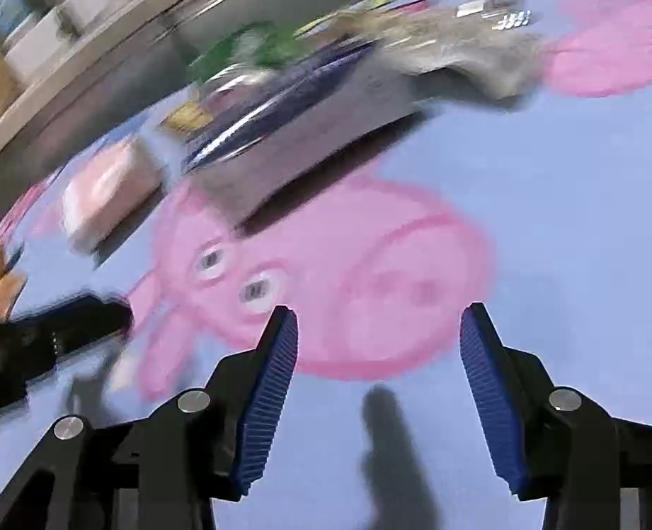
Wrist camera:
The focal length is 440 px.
How far into the scene is the spot at pixel (506, 72), counting from the camera?
a) 170 mm
b) 241 mm
c) 121 mm
d) 85 mm
Answer: a)
Distance of the blue wrapper at pixel (288, 103) from camera < 80 mm?
a) Yes
b) No
Answer: b)
Can you tell me which is farther away, the pink box at pixel (105, 187) or the crumpled silver wrapper at pixel (464, 47)?
a) the pink box
b) the crumpled silver wrapper
Answer: a)
